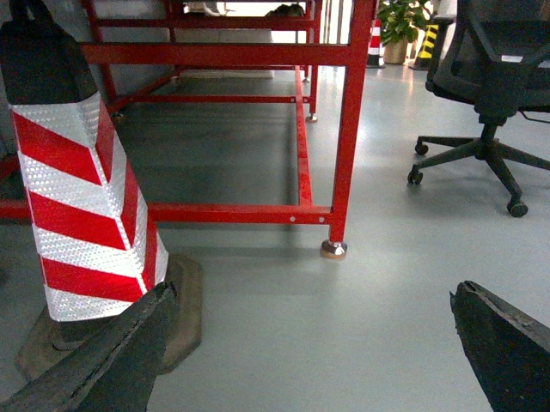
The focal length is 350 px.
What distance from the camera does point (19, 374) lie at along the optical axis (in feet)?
2.291

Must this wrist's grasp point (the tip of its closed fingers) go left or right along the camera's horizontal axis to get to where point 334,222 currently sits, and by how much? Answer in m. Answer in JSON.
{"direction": "right", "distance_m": 0.145}

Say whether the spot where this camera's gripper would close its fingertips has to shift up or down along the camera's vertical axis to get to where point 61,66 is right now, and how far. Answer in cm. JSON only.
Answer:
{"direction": "up", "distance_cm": 24.7}

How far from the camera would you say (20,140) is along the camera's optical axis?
546 mm

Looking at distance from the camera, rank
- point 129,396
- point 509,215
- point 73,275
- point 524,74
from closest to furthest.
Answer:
1. point 129,396
2. point 73,275
3. point 524,74
4. point 509,215

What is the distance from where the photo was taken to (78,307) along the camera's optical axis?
0.684 meters

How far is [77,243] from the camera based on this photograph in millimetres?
633

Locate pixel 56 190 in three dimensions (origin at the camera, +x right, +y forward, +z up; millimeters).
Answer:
(-387, 587, 38)

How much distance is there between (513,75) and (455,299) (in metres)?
1.296

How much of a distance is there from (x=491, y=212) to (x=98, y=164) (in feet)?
4.285

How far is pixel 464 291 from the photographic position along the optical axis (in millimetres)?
92

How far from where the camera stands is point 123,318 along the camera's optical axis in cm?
8.3

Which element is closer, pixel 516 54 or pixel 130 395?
pixel 130 395

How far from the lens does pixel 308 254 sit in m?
1.053

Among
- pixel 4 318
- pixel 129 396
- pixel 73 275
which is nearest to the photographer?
pixel 129 396

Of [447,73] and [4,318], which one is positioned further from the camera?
[447,73]

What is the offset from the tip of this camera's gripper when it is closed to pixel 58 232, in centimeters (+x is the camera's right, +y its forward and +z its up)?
(-41.3, 51.6, -1.3)

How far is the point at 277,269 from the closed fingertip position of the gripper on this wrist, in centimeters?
90.6

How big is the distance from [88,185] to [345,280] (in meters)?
0.675

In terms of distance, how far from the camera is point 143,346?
0.084 m

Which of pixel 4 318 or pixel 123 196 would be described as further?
pixel 4 318

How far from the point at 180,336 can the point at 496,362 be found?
2.495 ft

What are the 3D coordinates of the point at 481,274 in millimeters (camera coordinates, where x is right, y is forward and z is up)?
(576, 979, -179)

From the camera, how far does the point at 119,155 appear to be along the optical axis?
67.3 centimetres

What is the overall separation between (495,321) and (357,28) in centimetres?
75.0

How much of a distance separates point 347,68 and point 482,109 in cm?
72.2

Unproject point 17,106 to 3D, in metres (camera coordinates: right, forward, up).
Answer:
(-0.410, 0.530, 0.164)
